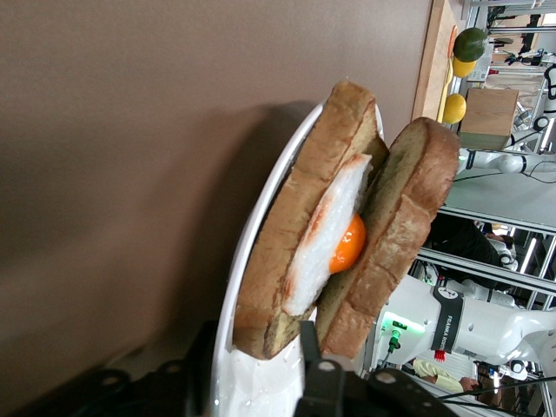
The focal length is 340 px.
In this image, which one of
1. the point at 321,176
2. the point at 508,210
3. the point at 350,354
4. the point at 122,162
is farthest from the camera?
the point at 508,210

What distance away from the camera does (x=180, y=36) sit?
0.367 feet

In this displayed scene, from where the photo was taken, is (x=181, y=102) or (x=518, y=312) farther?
(x=518, y=312)

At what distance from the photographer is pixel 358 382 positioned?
0.12 metres

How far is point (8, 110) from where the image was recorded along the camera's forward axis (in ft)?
0.25

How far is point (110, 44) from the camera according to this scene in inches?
3.63

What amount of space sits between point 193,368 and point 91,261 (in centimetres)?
5.3

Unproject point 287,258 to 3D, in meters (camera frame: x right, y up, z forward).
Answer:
(0.002, -0.018, 0.132)

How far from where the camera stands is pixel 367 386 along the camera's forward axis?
111 millimetres

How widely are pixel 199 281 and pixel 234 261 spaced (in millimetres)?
33

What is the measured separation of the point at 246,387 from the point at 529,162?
262.7 cm

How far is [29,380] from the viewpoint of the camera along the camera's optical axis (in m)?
0.09

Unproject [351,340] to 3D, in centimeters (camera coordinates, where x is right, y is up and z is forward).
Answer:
(3.4, -6.1, 16.0)

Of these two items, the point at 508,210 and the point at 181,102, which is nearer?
the point at 181,102

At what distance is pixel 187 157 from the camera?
12.7 centimetres

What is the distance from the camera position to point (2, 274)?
0.08 meters

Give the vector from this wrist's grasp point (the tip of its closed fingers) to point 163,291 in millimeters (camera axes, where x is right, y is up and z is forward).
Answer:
(-36, 31, -33)

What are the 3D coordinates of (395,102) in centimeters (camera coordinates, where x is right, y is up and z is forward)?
(14.6, 14.0, 42.7)

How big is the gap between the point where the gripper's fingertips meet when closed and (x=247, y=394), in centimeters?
3.3

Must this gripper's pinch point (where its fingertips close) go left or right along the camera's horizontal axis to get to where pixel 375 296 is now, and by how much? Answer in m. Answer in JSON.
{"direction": "right", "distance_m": 0.054}

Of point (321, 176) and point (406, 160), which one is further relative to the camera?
point (406, 160)

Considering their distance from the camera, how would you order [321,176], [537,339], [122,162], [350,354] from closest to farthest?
[122,162] < [321,176] < [350,354] < [537,339]

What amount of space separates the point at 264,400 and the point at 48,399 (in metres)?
0.13

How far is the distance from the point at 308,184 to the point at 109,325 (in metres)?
0.09

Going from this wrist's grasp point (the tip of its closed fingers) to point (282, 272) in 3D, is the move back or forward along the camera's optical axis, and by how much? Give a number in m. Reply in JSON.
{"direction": "back", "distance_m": 0.031}

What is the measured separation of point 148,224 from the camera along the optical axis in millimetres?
118
